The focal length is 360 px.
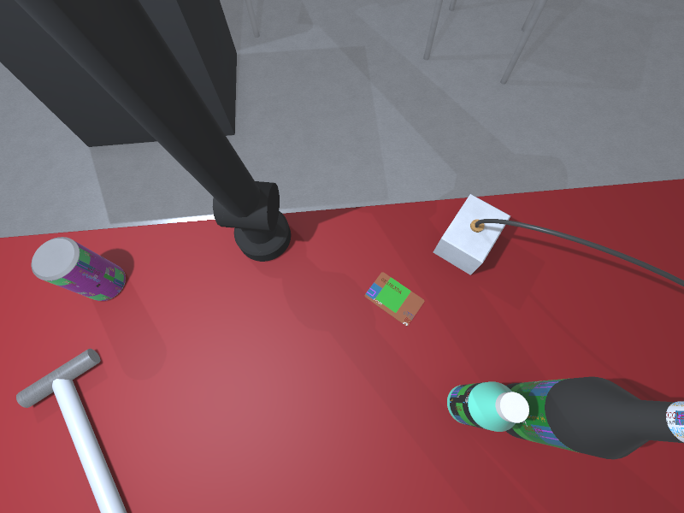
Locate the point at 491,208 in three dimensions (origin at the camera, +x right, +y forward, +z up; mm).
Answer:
(243, 588, 79)

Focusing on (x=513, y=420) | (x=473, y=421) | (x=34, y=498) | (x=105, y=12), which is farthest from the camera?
(x=34, y=498)

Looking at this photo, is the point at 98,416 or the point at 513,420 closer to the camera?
the point at 513,420

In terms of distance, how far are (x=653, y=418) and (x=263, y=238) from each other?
0.505 metres

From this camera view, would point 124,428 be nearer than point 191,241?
Yes

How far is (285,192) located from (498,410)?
124.4 centimetres

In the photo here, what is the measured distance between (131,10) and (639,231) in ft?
2.566

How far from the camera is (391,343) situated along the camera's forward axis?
0.574 metres

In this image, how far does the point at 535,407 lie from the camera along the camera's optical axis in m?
0.418

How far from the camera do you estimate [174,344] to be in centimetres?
57.9

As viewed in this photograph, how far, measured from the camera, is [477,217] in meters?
0.582

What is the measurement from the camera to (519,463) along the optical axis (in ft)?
1.673

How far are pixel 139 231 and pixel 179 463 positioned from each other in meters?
0.393

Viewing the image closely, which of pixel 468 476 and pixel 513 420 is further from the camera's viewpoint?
pixel 468 476

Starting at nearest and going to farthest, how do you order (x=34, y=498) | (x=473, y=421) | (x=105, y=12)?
(x=105, y=12) → (x=473, y=421) → (x=34, y=498)

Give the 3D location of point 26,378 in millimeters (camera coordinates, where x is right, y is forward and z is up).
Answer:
(-493, 564, -191)

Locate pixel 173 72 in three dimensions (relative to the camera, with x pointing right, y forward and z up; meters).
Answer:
(-0.122, 0.262, 0.134)

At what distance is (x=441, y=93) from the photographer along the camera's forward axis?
166.4 centimetres

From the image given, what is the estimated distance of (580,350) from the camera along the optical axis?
565mm

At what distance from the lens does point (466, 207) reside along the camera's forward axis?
1.933ft

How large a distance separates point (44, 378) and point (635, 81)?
2351 mm

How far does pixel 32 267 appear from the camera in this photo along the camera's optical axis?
0.500 m

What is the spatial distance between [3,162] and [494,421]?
82.37 inches
